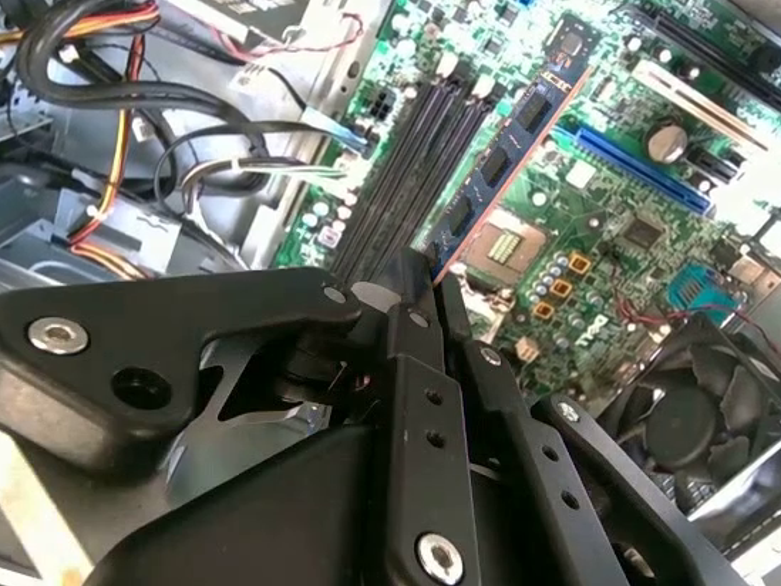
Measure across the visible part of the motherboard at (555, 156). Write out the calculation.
Actual size: about 23.5 cm
Edges: (370, 62), (740, 251)
Apparent size = sqrt((740 - 370)^2 + (251 - 62)^2) = 415 px
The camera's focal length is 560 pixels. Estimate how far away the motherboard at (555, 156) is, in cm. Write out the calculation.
Distance from the camera = focal length * actual size / apparent size = 560 * 23.5 / 415 = 31.7 cm
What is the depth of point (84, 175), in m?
0.279
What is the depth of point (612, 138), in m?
0.306
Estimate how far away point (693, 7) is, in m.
0.274
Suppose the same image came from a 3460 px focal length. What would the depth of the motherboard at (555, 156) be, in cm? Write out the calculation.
Distance from the camera = focal length * actual size / apparent size = 3460 * 23.5 / 415 = 195.9 cm
